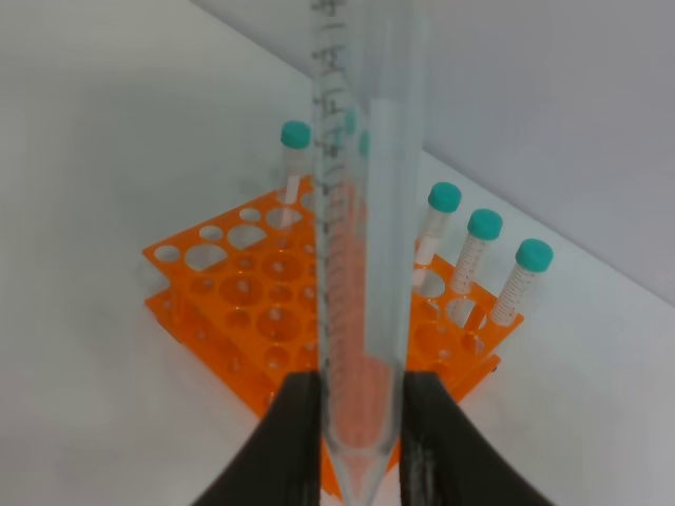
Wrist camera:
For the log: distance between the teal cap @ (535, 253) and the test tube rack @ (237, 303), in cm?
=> 19.0 centimeters
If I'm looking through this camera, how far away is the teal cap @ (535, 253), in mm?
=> 404 millimeters
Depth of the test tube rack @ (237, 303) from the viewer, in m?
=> 0.411 meters
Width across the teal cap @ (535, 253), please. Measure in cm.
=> 2.0 centimeters
